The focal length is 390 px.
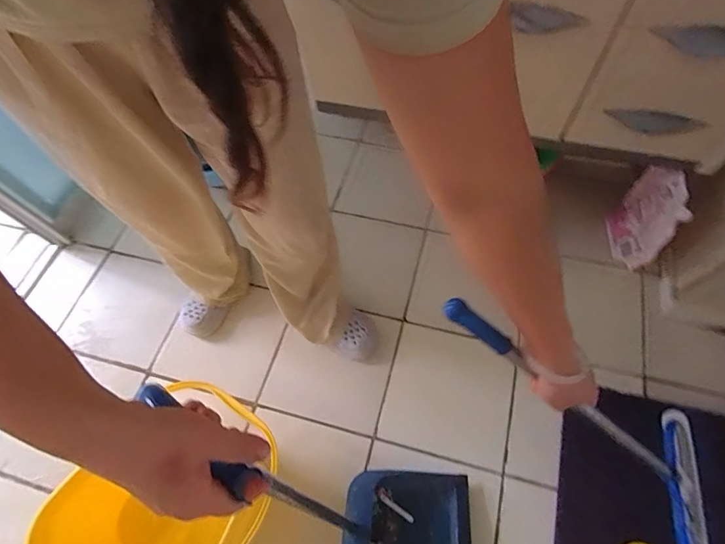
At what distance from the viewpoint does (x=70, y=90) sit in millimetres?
467

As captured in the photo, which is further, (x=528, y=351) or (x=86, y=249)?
(x=86, y=249)

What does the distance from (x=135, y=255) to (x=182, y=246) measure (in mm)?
557

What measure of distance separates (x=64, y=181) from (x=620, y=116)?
146.0cm

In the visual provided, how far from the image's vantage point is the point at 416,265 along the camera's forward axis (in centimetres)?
112.4

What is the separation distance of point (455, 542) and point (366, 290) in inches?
23.69

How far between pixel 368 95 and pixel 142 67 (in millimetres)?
626

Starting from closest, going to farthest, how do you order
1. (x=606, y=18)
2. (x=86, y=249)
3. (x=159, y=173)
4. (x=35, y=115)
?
(x=35, y=115) < (x=159, y=173) < (x=606, y=18) < (x=86, y=249)

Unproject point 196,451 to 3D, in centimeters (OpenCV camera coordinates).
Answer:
(-10.6, 11.6, 25.3)

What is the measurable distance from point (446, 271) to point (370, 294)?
0.785 feet

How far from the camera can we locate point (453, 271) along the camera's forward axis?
3.650 feet

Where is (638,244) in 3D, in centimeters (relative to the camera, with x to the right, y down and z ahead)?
(73.0, -7.2, 100.6)

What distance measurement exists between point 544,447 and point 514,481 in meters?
0.103

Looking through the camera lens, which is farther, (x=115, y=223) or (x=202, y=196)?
(x=115, y=223)

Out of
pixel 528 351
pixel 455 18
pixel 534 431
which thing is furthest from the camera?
pixel 534 431

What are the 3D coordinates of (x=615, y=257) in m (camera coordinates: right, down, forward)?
(0.707, -0.038, 1.067)

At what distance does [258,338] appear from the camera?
1.064 m

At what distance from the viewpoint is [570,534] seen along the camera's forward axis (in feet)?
2.602

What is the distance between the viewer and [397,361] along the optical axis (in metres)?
0.993

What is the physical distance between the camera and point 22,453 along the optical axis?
0.974 meters

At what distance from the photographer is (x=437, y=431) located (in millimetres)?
916

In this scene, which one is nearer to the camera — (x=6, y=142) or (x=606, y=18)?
(x=606, y=18)

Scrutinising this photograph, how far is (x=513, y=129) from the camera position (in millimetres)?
249
